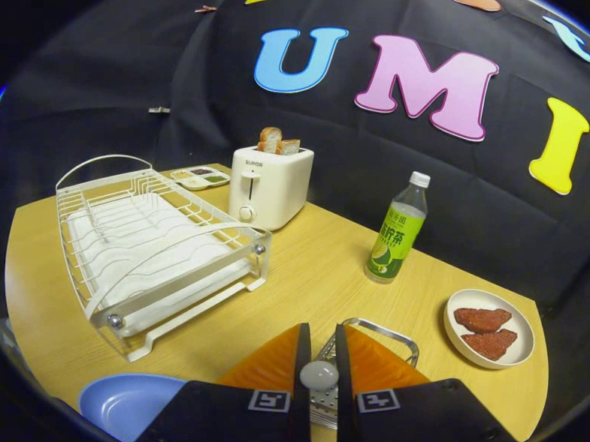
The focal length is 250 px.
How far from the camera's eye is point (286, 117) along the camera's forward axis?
68.6cm

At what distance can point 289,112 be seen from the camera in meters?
0.676

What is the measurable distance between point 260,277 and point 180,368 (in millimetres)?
195

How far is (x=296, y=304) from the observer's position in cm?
31.8

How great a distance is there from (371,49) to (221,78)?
0.566 m

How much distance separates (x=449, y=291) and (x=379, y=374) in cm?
39.5

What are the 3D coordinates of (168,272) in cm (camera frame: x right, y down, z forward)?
(-18.2, 8.2, 31.1)

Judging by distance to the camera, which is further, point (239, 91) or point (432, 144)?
point (239, 91)

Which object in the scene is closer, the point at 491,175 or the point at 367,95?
the point at 491,175

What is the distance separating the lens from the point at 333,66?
56.0 centimetres

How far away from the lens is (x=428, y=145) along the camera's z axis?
51.9 centimetres

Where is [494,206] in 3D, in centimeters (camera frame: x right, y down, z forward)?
(50.0, -4.7, 47.4)

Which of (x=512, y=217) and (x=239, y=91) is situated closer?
(x=512, y=217)

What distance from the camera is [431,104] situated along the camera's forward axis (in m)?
0.474

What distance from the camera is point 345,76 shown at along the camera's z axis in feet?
1.827

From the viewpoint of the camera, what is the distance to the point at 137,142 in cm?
84.2

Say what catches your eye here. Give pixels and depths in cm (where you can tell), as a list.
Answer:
- blue plate [121, 401]
- spoon [319, 375]: 7.7 cm
- metal mesh basket [394, 338]
- white toaster [270, 186]: 42.4 cm
- green-labelled bottle [395, 236]: 34.3 cm
- small sauce tray [200, 176]: 70.4 cm
